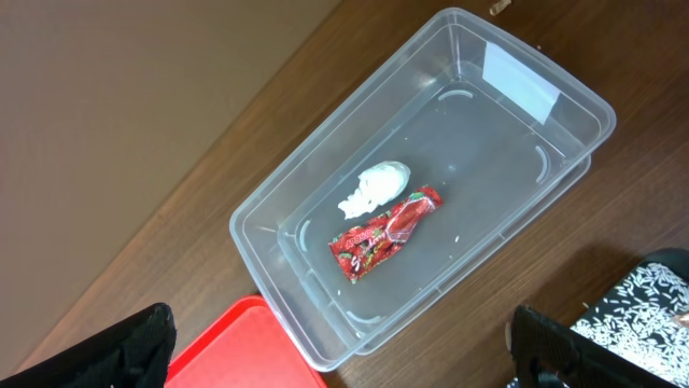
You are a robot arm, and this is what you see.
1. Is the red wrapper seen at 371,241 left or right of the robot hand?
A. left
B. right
B
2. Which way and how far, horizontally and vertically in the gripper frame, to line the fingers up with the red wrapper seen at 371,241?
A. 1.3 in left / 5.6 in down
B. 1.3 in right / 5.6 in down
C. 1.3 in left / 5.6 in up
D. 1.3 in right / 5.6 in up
B
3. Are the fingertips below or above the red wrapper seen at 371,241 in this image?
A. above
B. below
B
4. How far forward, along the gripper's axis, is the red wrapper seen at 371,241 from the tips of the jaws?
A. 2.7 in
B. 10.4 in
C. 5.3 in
B
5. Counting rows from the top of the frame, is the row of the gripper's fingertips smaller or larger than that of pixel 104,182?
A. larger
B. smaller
A
